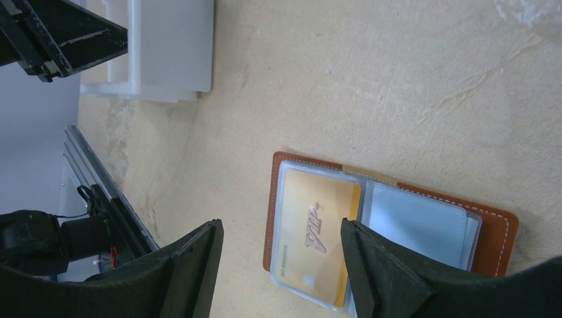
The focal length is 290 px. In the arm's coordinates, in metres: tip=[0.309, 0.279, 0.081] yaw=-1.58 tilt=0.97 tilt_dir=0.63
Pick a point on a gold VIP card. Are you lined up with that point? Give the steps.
Gold VIP card: at (319, 198)
Spot straight below the gripper: (331, 198)
Error right in the picture ≈ -0.009 m
Error up in the picture ≈ 0.000 m
Picture right, in the arm's axes = (cos(yaw), sin(yaw)) = (cos(-1.58), sin(-1.58)) = (-0.009, -1.000)
Picture up, in the arm's axes = (-sin(yaw), cos(yaw)) = (1.000, -0.009)
Move = error right × picture right + error up × picture up = -0.009 × (-0.009, -1.000) + 0.000 × (1.000, -0.009) = (0.000, 0.009) m
Goal = tip + move = (0.309, 0.279) + (0.000, 0.009) = (0.309, 0.288) m
Length of the move = √(0.000² + 0.009²) = 0.009 m
Lined up (within 0.02 m)? 0.009 < 0.02, so yes
